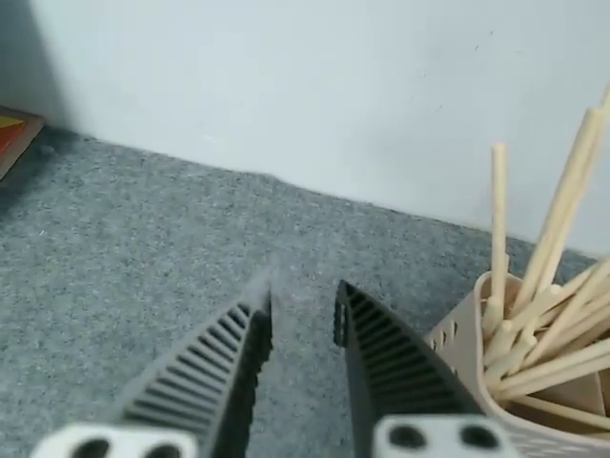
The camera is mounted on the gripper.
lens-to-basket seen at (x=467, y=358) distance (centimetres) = 22
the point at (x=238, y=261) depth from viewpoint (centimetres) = 39
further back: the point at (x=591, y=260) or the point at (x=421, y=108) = point at (x=591, y=260)
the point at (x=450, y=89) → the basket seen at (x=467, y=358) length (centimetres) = 21
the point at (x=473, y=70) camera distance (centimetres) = 32
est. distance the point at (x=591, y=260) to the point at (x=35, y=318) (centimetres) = 53
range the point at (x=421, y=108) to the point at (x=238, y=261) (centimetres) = 21
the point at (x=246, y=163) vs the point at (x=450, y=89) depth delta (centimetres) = 11
